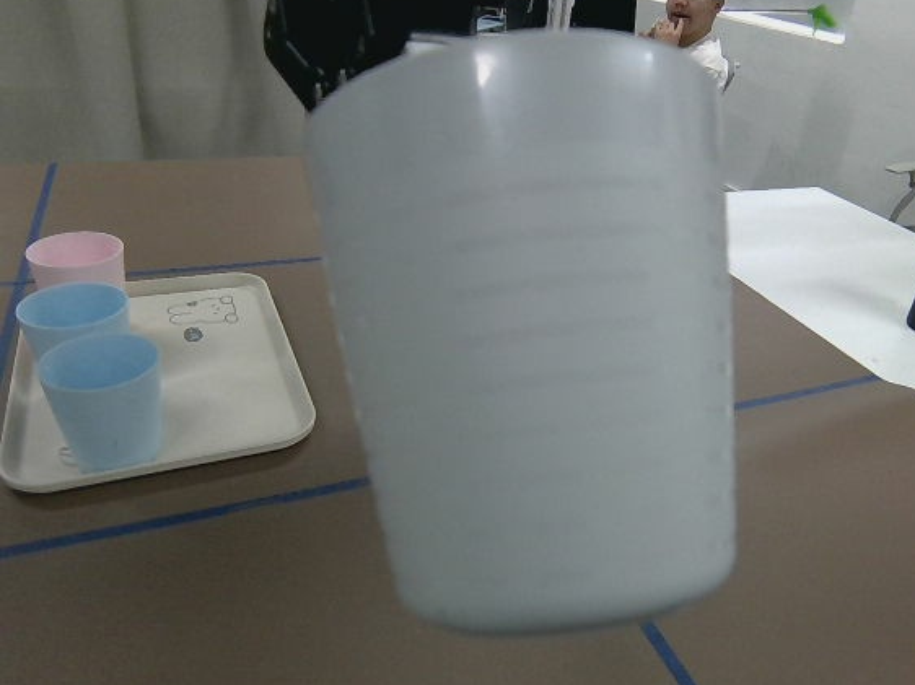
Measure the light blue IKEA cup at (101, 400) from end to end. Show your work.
Real size: about 10.0 cm
Opposite edges: (97, 336), (107, 469)
Size in the image = sqrt((107 - 97)^2 + (469 - 336)^2) = 133 px
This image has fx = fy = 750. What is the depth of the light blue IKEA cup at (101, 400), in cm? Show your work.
Depth = focal length * real size / size in the image = 750 * 10.0 / 133 = 56.4 cm
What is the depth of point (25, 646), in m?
0.42
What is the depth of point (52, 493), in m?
0.53
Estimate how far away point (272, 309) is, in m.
0.76
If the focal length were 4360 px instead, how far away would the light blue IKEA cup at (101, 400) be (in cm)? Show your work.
Depth = focal length * real size / size in the image = 4360 * 10.0 / 133 = 327.8 cm
